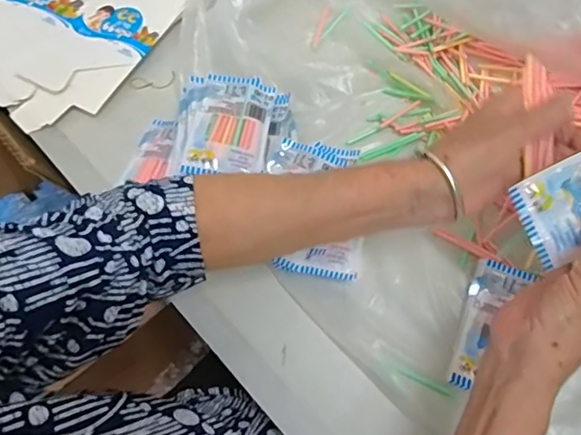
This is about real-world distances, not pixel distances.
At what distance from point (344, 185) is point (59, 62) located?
0.387 meters

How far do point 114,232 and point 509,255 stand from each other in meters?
0.307

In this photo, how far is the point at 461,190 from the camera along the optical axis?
321 millimetres

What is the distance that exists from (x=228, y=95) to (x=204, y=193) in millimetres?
159

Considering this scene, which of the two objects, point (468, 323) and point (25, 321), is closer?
point (25, 321)

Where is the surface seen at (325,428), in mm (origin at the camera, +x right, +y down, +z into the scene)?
(29, 162, 391)

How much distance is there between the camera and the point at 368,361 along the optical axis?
1.336 ft

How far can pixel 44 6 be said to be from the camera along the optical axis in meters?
0.619

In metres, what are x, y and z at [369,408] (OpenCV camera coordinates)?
(0.063, 0.148, 0.390)

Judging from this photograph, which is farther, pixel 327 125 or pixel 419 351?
pixel 327 125

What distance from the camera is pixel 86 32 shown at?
1.926ft

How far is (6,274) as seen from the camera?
0.266m

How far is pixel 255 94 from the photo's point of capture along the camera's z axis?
47.7cm

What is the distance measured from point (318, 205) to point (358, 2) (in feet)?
1.021

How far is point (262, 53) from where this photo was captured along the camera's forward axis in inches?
20.74

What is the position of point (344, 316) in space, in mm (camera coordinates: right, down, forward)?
(47, 83, 424)

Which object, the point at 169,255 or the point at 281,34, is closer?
the point at 169,255

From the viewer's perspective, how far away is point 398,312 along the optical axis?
1.358ft

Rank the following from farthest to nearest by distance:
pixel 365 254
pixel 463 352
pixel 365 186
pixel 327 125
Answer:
1. pixel 327 125
2. pixel 365 254
3. pixel 463 352
4. pixel 365 186

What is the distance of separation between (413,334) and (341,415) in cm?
8.5

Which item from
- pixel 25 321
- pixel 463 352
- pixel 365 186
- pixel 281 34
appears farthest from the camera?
pixel 281 34

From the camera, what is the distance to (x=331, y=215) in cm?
34.3

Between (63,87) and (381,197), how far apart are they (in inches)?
15.10
